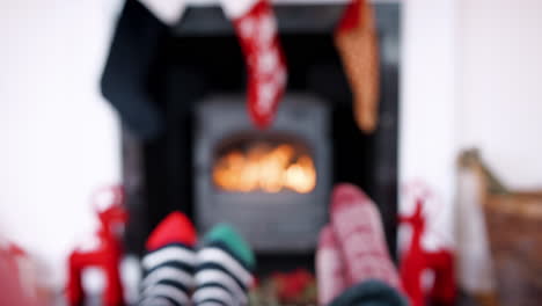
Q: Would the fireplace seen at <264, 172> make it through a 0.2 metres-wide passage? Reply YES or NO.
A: NO
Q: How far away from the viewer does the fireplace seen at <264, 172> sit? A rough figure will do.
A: 1.7 metres
